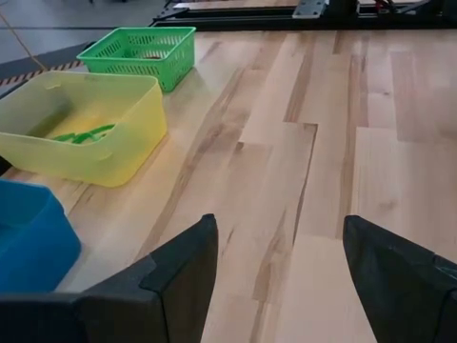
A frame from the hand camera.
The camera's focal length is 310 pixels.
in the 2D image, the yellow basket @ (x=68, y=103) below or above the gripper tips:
Above
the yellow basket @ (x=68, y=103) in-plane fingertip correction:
Left: 271 mm, up: 3 mm
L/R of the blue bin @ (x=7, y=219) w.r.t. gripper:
Left
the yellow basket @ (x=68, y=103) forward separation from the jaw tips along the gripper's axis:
337 mm
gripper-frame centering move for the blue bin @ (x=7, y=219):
Left: 254 mm, down: 89 mm
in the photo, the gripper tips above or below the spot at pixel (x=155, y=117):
Below
